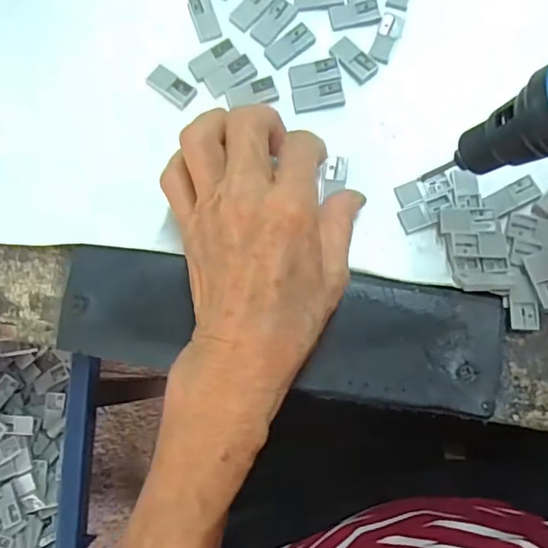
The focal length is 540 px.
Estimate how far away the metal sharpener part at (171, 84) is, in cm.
29.6
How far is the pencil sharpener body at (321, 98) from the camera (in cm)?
29.2
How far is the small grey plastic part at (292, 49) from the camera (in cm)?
29.9
